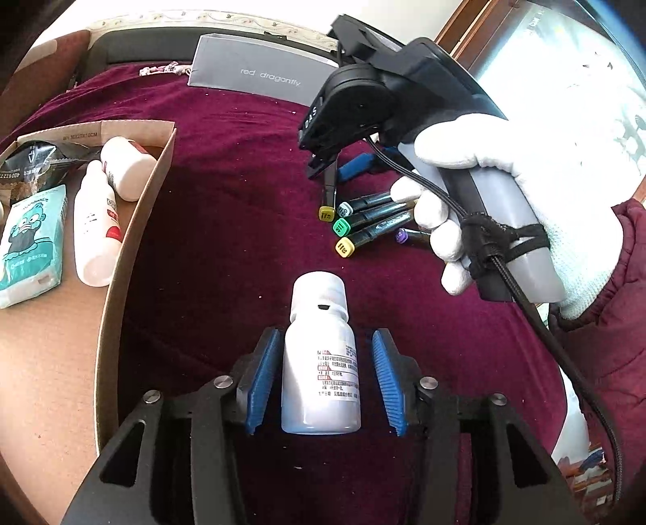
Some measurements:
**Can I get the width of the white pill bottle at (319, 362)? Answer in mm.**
About 30 mm.

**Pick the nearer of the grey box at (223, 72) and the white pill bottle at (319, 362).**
The white pill bottle.

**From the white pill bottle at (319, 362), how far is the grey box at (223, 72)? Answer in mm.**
About 442 mm.

